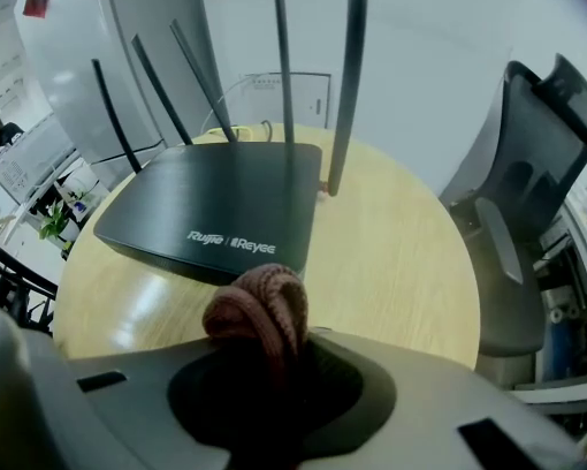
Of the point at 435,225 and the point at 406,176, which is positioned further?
the point at 406,176

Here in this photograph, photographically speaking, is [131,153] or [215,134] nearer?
[131,153]

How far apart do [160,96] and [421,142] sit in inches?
27.10

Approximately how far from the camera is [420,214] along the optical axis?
0.19m

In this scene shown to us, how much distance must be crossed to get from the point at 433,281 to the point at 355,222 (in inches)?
3.98

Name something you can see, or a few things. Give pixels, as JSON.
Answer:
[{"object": "router", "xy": [219, 220]}, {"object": "bunched brown knitted cloth", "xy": [260, 309]}]

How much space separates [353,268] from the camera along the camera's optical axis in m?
0.16

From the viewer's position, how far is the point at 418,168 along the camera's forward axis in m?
0.54

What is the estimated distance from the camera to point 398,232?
17.7 cm

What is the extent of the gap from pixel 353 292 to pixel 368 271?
2.6 cm

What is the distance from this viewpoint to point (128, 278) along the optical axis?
0.14 meters

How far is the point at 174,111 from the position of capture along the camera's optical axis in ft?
0.61

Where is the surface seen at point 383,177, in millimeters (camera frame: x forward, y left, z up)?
(225, -127, 80)

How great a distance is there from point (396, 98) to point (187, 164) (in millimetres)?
583

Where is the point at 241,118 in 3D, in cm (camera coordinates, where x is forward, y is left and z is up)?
(60.4, 20.5, 47.0)

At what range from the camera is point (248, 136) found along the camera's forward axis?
1.014 ft

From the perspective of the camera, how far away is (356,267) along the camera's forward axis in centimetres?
15.8

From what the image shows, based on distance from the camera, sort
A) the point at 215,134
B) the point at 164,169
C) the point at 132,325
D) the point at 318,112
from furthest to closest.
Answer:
the point at 318,112 > the point at 215,134 > the point at 164,169 > the point at 132,325
